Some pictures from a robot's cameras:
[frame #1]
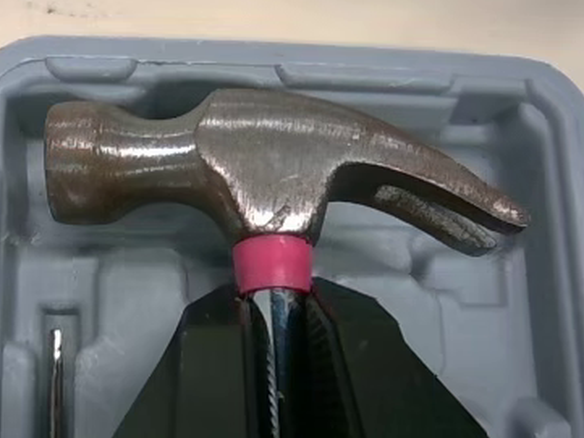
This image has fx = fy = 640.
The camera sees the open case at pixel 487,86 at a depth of 13.6 centimeters.
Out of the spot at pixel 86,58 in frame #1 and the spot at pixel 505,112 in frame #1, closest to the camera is the spot at pixel 86,58 in frame #1.
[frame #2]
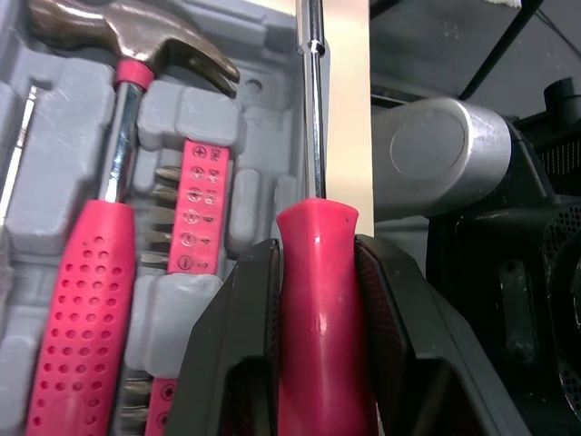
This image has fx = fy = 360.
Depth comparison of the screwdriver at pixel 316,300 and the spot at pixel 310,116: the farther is the spot at pixel 310,116.
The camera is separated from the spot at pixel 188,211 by 12.5 centimeters.
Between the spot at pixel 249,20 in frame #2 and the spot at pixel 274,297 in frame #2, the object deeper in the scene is the spot at pixel 249,20 in frame #2.
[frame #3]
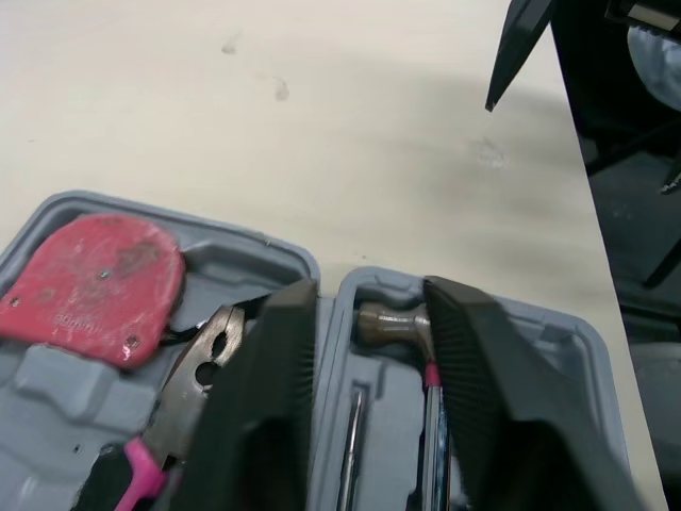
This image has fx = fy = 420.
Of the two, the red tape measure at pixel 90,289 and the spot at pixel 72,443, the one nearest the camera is the spot at pixel 72,443.
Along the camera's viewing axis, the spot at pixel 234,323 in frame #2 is 6.4 centimeters out.
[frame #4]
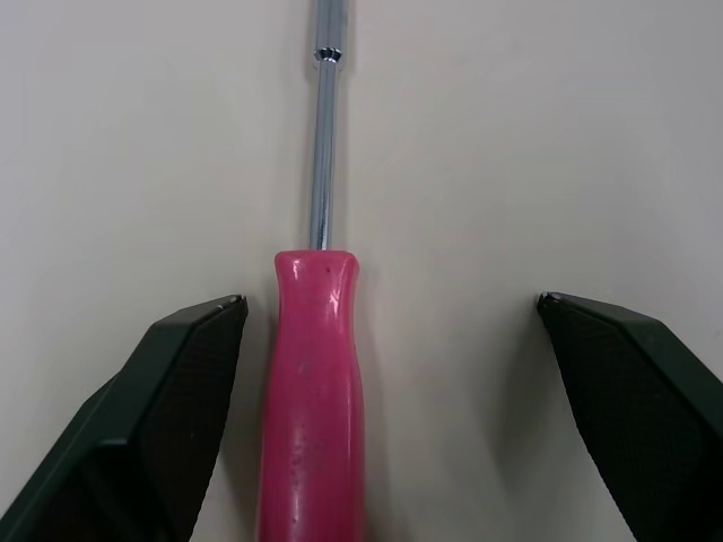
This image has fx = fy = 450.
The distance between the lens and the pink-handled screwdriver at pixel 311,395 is 8.2 centimeters.
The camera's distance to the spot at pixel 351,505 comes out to 7.8 centimeters.
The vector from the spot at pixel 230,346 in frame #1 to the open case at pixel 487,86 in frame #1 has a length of 8.7 centimeters.
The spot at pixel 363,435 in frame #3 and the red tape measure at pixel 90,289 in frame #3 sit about 12.2 centimeters from each other.
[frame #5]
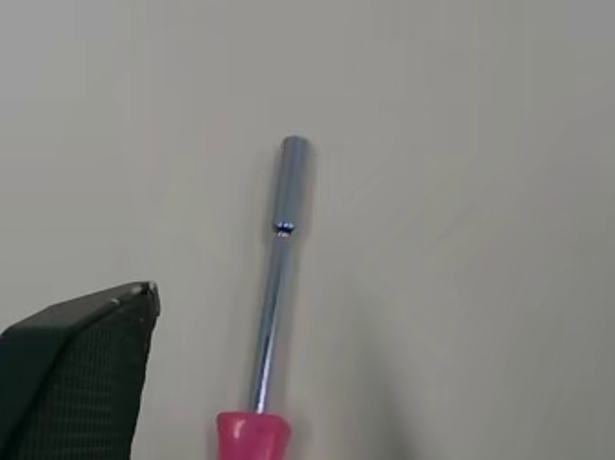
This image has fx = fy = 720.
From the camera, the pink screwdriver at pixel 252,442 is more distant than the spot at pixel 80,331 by 9.4 centimeters.
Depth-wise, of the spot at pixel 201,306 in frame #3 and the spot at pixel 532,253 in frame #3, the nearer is the spot at pixel 201,306 in frame #3.
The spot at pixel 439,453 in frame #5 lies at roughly 17.6 centimeters from the camera.
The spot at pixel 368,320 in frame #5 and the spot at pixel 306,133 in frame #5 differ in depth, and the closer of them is the spot at pixel 368,320 in frame #5.
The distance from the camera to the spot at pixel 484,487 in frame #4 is 8.8 centimeters.
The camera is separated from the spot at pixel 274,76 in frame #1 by 12.6 centimeters.
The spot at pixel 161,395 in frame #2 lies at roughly 10.9 centimeters from the camera.
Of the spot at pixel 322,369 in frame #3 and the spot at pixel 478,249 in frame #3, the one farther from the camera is the spot at pixel 478,249 in frame #3.
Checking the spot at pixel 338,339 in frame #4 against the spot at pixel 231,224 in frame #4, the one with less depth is the spot at pixel 338,339 in frame #4.
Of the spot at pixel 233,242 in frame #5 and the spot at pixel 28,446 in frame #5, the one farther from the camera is the spot at pixel 233,242 in frame #5.
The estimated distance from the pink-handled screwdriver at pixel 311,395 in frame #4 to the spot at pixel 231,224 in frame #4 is 4.8 centimeters.
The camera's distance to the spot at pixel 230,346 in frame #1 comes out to 7.6 centimeters.
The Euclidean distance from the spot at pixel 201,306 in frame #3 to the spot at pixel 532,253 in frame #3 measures 17.4 centimeters.
